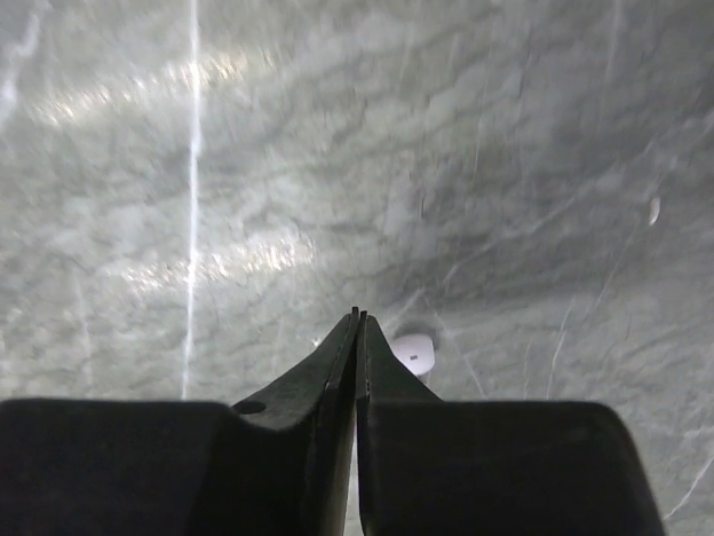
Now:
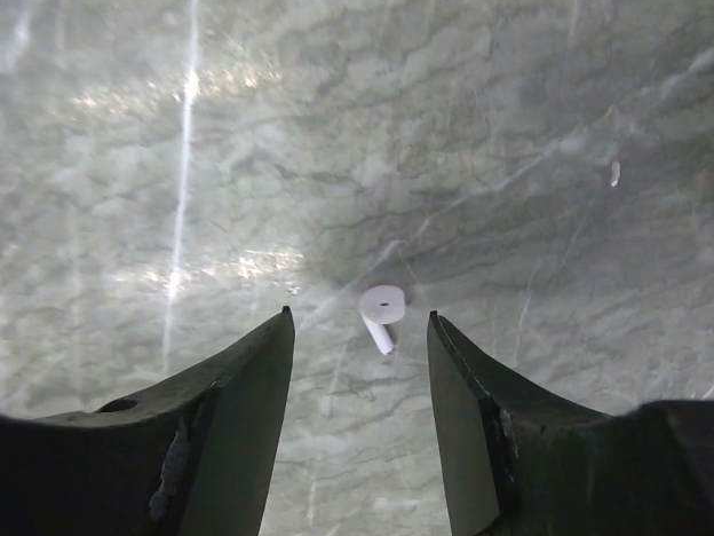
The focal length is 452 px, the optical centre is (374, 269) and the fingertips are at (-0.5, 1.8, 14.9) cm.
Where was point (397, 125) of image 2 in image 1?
[421, 171]
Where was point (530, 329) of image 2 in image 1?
[563, 368]
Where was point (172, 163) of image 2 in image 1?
[180, 220]
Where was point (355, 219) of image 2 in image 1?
[378, 268]
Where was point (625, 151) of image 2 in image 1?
[665, 187]
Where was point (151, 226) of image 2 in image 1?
[161, 284]
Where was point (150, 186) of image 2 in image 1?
[158, 244]
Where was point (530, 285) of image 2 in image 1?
[563, 326]
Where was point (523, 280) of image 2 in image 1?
[556, 320]
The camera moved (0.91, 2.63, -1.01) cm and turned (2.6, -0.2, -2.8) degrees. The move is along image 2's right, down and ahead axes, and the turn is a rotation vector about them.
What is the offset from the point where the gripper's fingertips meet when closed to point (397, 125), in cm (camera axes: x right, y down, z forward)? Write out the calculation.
Same point in image 1: (421, 171)
Lens distortion: small
Without the rotation = (421, 171) rotated by (-2.6, 0.2, 2.8) degrees = (426, 195)
Shift in y = 195 - 125 = 70 px
Pixels from centre = 195 - 269 = -74 px
Depth = (focal length * move down - pixels from centre * move ahead) / shift = (452 * 2.63 - (-74) * (-1.01)) / 70 = (1188.76 - 74.74) / 70 = 1114.02 / 70 = 15.9 cm
Right of the camera = (x - centre x) * depth / focal length = (397 - 374) * 15.9 / 452 = 0.8 cm
Down from the camera = (y - centre y) * depth / focal length = (125 - 269) * 15.9 / 452 = -5.1 cm
Offset = (right, down, depth) - fingertips = (0.8, -5.1, 15.9) - (-0.5, 1.8, 14.9) = (1.3, -6.9, 1.0) cm
Between the fingers? no
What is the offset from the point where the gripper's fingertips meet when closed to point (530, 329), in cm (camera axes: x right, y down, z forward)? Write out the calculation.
Same point in image 1: (563, 368)
Lens distortion: small
Without the rotation = (563, 368) rotated by (-2.6, 0.2, 2.8) degrees = (561, 399)
Shift in y = 399 - 329 = 70 px
Pixels from centre = 399 - 269 = 130 px
Depth = (focal length * move down - pixels from centre * move ahead) / shift = (452 * 2.63 - 130 * (-1.01)) / 70 = (1188.76 - (-131.3)) / 70 = 1320.06 / 70 = 18.9 cm
Right of the camera = (x - centre x) * depth / focal length = (530 - 374) * 18.9 / 452 = 6.5 cm
Down from the camera = (y - centre y) * depth / focal length = (329 - 269) * 18.9 / 452 = 2.5 cm
Offset = (right, down, depth) - fingertips = (6.5, 2.5, 18.9) - (-0.5, 1.8, 14.9) = (7.0, 0.7, 4.0) cm
Between the fingers? no
